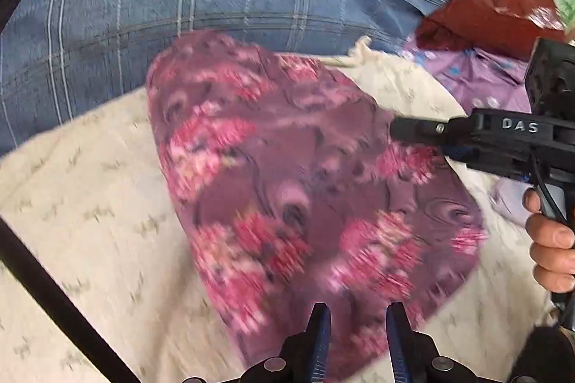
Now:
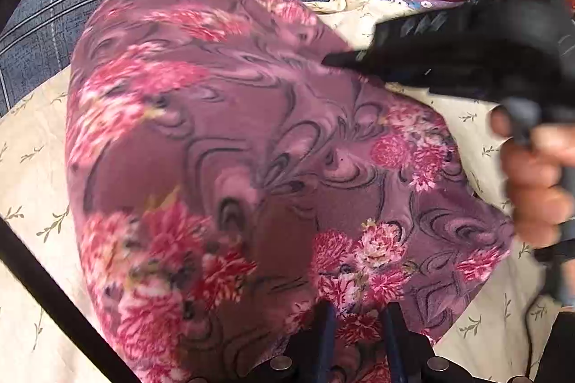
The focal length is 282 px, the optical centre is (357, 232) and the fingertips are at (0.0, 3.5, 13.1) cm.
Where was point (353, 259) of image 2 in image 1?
[376, 236]
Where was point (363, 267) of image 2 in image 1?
[385, 241]
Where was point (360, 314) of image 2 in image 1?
[390, 273]
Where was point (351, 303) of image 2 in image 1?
[383, 265]
